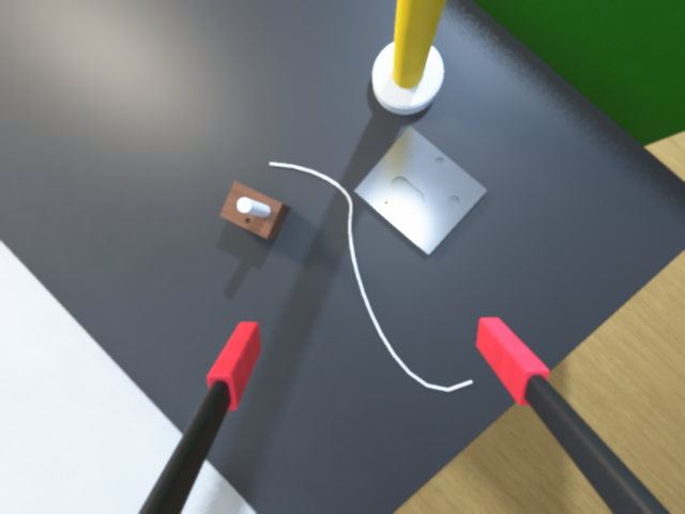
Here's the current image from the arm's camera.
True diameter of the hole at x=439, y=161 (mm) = 11
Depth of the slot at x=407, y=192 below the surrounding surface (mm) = 6
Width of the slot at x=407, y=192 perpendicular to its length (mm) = 23
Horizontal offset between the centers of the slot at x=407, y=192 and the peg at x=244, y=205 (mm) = 189
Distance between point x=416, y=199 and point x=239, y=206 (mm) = 229
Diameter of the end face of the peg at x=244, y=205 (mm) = 16
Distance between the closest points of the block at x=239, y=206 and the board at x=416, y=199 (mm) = 93
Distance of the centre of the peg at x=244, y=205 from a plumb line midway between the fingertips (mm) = 169
